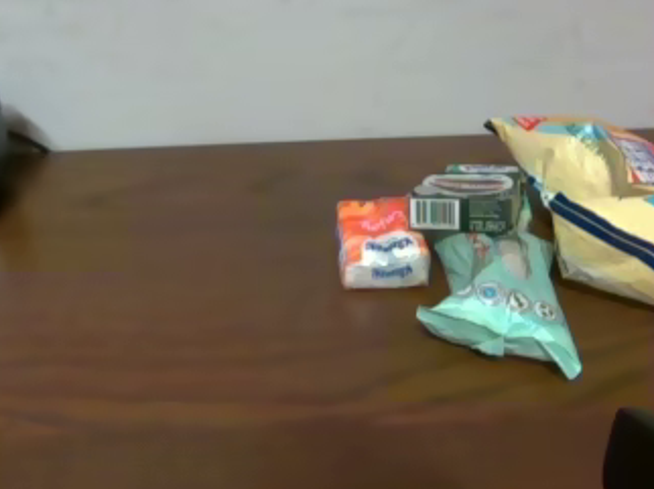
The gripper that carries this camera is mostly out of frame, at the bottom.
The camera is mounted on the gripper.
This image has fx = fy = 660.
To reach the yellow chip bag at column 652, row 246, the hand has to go right.
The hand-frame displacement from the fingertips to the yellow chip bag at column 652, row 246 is 8 inches to the right, 3 inches down and 10 inches forward.
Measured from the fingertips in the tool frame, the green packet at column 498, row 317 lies 5 inches to the right, 4 inches down and 9 inches forward.
